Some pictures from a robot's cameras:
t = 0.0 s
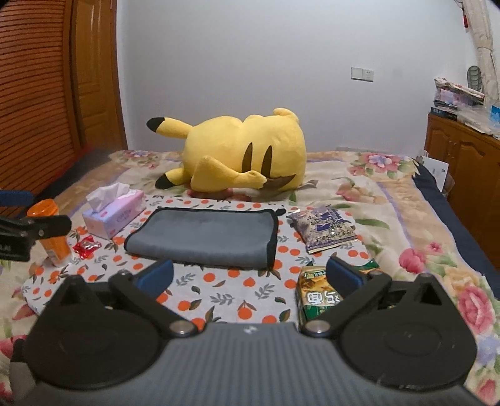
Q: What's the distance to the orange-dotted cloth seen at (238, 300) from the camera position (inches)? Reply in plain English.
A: Approximately 12.9 inches.
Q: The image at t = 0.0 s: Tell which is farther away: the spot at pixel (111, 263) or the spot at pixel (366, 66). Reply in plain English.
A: The spot at pixel (366, 66), it's more distant.
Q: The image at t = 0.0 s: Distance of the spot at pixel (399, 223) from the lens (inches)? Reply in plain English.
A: The camera is 20.0 inches from the spot at pixel (399, 223).
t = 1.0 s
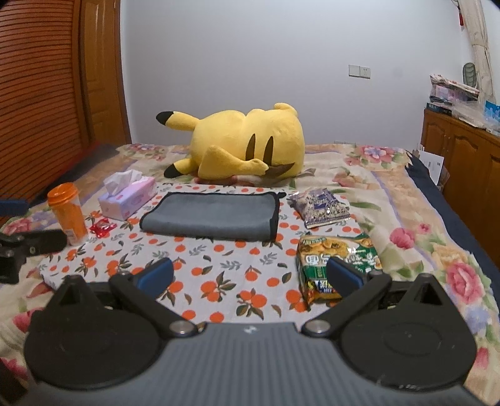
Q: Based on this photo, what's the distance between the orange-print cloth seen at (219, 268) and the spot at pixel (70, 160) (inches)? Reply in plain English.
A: They're about 36.2 inches apart.
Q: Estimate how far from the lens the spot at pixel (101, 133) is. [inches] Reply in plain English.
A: It's roughly 59.4 inches from the lens.
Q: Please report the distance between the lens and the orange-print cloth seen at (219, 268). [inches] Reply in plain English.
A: I'd say 15.0 inches.
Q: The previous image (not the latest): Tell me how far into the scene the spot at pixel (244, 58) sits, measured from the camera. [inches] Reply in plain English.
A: Somewhere near 54.6 inches.
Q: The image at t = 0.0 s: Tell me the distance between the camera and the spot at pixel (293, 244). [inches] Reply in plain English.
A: It's about 17.6 inches away.
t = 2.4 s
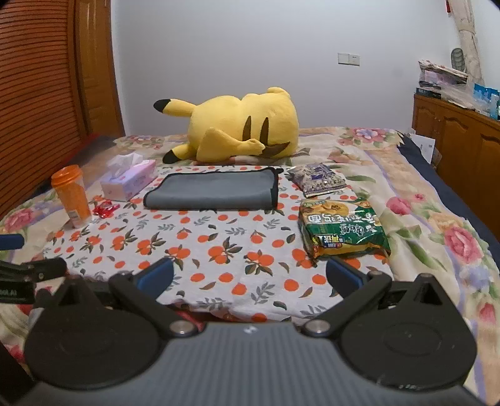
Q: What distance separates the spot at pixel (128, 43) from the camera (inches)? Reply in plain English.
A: That's 56.3 inches.
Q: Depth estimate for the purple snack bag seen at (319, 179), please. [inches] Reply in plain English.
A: Close to 20.4 inches.
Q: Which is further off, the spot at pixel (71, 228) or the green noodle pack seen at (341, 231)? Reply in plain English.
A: I'd go with the spot at pixel (71, 228).
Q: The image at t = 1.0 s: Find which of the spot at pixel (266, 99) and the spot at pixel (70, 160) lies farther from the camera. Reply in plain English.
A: The spot at pixel (266, 99) is further away.
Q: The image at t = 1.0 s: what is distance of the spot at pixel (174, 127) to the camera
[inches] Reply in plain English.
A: Maybe 28.8 inches.
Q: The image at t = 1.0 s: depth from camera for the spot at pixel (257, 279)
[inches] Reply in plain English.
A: Estimated at 14.1 inches.
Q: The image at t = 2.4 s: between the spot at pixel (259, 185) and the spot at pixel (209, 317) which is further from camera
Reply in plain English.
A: The spot at pixel (259, 185) is farther.
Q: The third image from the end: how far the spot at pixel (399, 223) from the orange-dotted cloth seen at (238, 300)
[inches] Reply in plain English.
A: The distance is about 17.8 inches.
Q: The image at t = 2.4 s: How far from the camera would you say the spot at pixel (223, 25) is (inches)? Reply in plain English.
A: It's about 52.3 inches away.
